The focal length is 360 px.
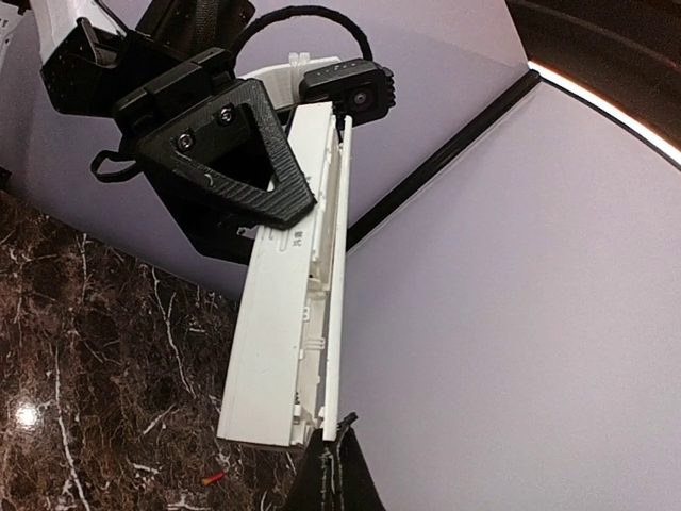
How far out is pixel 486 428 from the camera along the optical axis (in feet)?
1.79

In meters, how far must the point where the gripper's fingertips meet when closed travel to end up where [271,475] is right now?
0.58

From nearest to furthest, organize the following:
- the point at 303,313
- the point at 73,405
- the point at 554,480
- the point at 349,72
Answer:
the point at 303,313 → the point at 349,72 → the point at 73,405 → the point at 554,480

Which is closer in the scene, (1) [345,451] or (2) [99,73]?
(1) [345,451]

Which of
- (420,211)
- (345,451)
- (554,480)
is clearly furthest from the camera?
(420,211)

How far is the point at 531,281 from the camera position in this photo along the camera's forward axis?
1.993ft

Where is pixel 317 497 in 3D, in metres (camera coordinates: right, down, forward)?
(-0.003, 0.048, 0.061)

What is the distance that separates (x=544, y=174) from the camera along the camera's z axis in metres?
0.67

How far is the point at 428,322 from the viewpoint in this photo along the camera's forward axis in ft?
2.32

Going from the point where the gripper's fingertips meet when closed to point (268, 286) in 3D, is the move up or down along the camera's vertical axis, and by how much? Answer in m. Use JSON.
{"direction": "up", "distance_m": 0.042}

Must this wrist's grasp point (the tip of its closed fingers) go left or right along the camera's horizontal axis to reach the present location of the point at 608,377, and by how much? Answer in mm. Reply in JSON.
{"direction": "right", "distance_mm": 452}

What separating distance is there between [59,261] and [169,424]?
1.062 ft

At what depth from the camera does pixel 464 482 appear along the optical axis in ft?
1.72

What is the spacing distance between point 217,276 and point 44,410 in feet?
1.79

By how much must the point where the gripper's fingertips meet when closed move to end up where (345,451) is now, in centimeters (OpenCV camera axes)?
(0.3, -0.6, -1.6)

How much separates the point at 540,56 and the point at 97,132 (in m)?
2.89

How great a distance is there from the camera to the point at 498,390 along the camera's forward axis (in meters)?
0.56

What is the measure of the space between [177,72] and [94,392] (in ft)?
1.51

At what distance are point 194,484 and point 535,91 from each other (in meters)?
1.09

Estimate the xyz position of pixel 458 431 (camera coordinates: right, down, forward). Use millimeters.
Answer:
(228, 313, 574)

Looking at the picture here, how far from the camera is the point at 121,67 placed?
7.92 inches

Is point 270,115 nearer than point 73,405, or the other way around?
point 270,115

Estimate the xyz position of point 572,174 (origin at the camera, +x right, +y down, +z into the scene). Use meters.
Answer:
(0.501, -0.170, 0.628)

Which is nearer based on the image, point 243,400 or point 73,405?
point 243,400

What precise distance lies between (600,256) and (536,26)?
8.469 ft

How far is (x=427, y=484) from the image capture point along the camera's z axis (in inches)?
22.00

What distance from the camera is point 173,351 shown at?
0.59m
